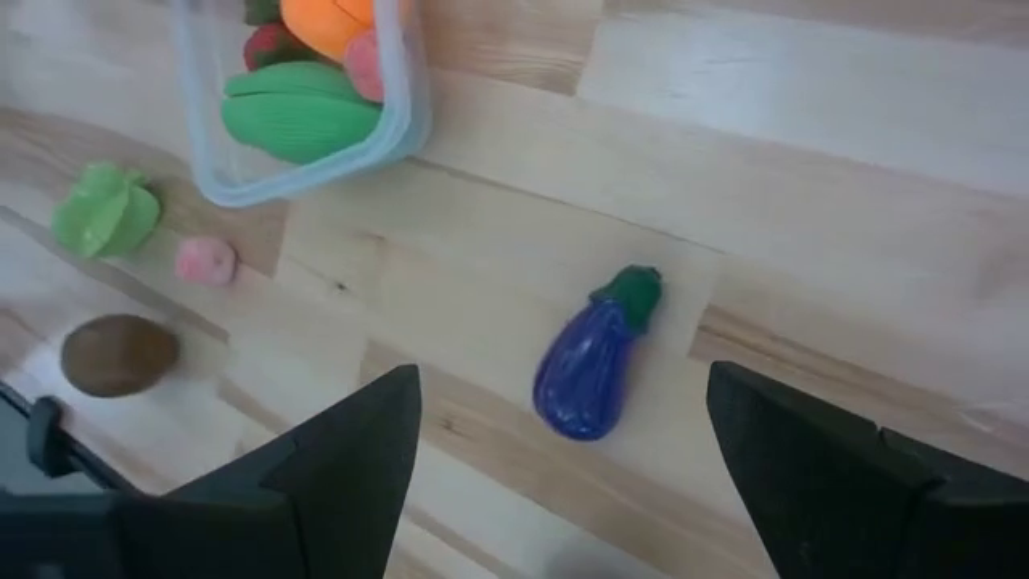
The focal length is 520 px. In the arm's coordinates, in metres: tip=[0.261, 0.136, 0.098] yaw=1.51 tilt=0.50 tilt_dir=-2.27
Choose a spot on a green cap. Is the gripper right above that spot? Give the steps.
Green cap: at (634, 288)
Where the gripper would land: (649, 326)
Offset right in the picture ≈ -0.006 m
Offset up in the picture ≈ 0.015 m
Picture right, in the arm's axes = (cos(yaw), sin(yaw)) = (cos(1.51), sin(1.51)) = (0.061, 0.998)
Picture up, in the arm's axes = (-sin(yaw), cos(yaw)) = (-0.998, 0.061)
Move = offset right × picture right + offset up × picture up = -0.006 × (0.061, 0.998) + 0.015 × (-0.998, 0.061) = (-0.015, -0.005) m
New position = tip + move = (0.261, 0.136) + (-0.015, -0.005) = (0.246, 0.131) m
Length of the move = √((-0.015)² + (-0.005)²) = 0.016 m
Lined up (within 0.02 m)? 0.016 < 0.02, so yes
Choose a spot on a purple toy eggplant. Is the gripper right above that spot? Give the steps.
Purple toy eggplant: at (581, 375)
Where the gripper would land: (649, 326)
Offset right in the picture ≈ -0.024 m
Offset up in the picture ≈ -0.018 m
Picture right, in the arm's axes = (cos(yaw), sin(yaw)) = (cos(1.51), sin(1.51)) = (0.061, 0.998)
Picture up, in the arm's axes = (-sin(yaw), cos(yaw)) = (-0.998, 0.061)
Move = offset right × picture right + offset up × picture up = -0.024 × (0.061, 0.998) + (-0.018) × (-0.998, 0.061) = (0.016, -0.025) m
New position = tip + move = (0.261, 0.136) + (0.016, -0.025) = (0.277, 0.111) m
Length of the move = √(0.016² + (-0.025)²) = 0.030 m
Lined up (within 0.02 m)? 0.030 ≥ 0.02, so no
